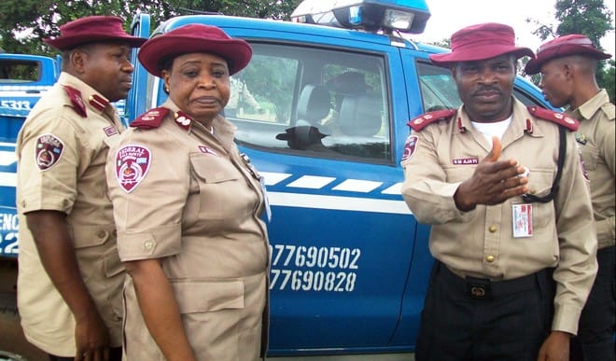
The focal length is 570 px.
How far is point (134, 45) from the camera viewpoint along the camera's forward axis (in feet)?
7.01

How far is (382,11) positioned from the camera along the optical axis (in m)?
2.62

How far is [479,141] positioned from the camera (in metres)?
1.98

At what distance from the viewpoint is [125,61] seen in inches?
83.3

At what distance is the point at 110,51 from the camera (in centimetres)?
206

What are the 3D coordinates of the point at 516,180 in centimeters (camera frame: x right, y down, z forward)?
(57, 0, 156)

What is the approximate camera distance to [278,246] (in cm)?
233

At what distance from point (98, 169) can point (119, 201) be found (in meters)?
0.44

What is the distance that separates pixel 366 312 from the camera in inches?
98.7

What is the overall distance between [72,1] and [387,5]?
844 centimetres

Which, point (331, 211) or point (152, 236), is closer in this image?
point (152, 236)

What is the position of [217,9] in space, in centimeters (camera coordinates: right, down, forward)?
(-134, -253, 845)

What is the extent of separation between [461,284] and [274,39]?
1.30m

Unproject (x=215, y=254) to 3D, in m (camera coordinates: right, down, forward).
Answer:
(-0.25, 0.20, 1.55)

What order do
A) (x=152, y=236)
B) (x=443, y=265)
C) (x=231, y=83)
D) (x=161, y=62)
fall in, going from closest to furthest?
1. (x=152, y=236)
2. (x=161, y=62)
3. (x=443, y=265)
4. (x=231, y=83)

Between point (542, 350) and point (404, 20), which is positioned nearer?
point (542, 350)

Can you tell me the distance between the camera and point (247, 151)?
7.82 feet

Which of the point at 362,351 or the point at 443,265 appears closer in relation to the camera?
the point at 443,265

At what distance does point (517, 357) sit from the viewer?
1932 mm

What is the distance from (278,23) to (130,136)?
4.01 ft

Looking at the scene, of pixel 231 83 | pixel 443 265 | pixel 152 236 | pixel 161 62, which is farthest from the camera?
pixel 231 83

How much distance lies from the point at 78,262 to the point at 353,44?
152 centimetres

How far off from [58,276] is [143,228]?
0.44 m
